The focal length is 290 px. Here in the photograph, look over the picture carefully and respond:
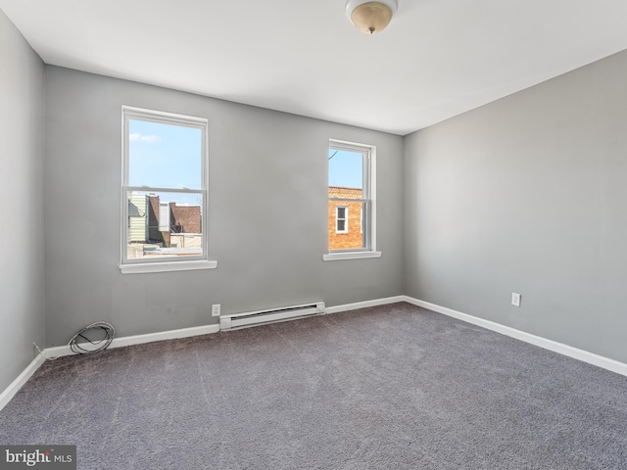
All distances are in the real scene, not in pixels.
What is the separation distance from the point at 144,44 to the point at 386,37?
1.81 m

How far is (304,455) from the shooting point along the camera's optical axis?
1.47 metres

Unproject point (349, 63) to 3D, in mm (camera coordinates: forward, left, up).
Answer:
(2469, -301, 1448)

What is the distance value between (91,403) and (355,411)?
66.2 inches

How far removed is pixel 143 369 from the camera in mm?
2328

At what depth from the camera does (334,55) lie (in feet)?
7.73

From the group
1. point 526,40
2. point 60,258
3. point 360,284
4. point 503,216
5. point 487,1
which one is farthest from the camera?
point 360,284

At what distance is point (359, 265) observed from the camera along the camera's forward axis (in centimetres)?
406

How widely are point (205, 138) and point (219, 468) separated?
9.41ft

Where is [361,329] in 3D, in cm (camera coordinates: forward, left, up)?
(326, -54, -105)

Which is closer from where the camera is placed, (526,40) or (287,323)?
(526,40)

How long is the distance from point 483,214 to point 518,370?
65.9 inches

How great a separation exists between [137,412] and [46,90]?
269cm

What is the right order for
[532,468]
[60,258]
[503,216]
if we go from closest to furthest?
[532,468]
[60,258]
[503,216]

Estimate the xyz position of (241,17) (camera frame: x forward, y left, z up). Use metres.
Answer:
(1.93, 0.48, 1.44)

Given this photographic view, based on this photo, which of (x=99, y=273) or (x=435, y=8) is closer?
(x=435, y=8)

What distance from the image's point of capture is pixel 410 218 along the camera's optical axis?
4324mm

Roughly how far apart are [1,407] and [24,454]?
24.2 inches

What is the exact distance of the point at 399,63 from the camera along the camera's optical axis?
246cm

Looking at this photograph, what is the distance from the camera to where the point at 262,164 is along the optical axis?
133 inches

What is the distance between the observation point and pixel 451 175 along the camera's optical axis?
3.71m

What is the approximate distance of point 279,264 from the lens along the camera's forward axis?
351 cm

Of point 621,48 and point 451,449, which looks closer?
point 451,449
